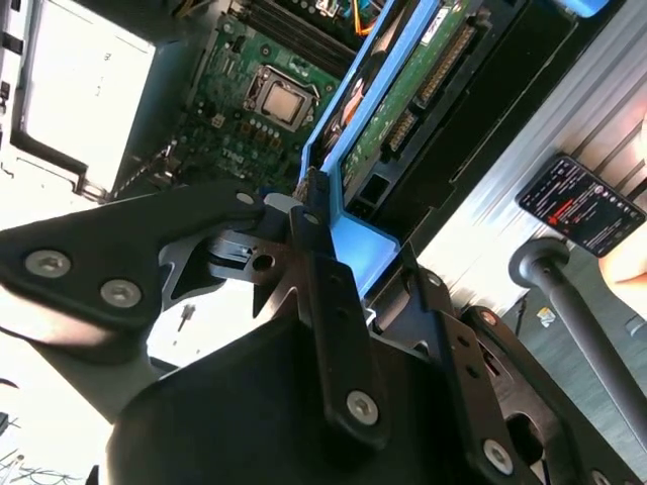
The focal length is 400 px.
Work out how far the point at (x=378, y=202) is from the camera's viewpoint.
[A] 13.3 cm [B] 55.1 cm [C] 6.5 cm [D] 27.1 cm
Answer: A
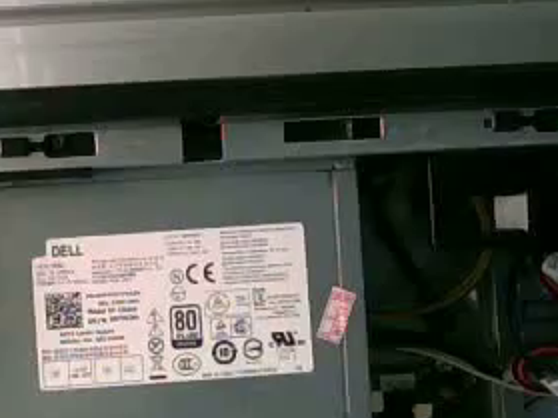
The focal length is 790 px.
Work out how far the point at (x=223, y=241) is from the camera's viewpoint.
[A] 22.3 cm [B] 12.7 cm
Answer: A
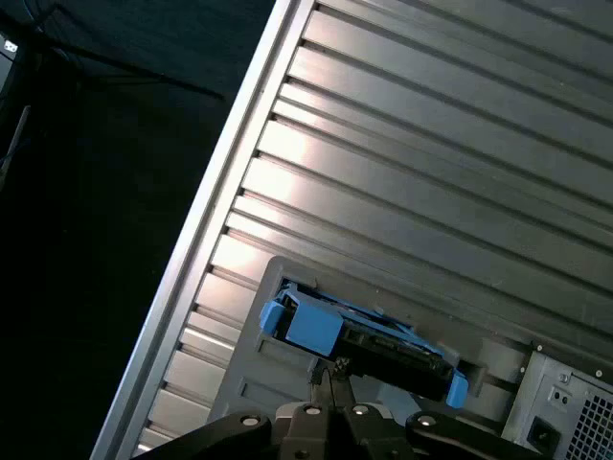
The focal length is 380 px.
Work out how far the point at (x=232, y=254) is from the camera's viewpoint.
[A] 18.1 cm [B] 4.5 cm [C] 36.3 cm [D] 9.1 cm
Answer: C
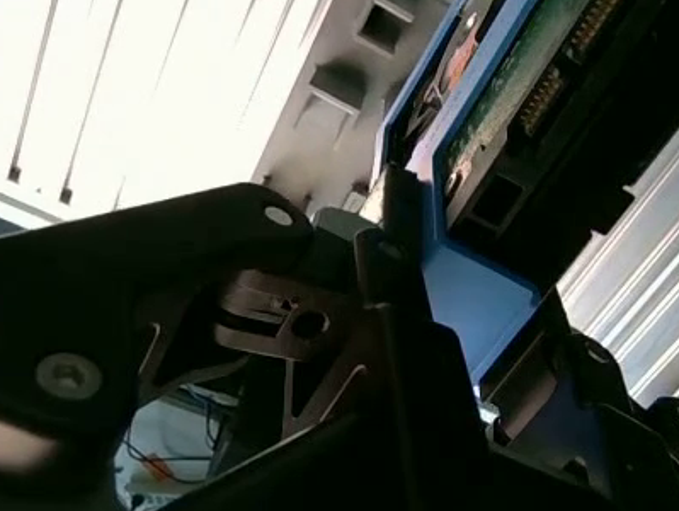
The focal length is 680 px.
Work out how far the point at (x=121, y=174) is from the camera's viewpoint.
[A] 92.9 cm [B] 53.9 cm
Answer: B
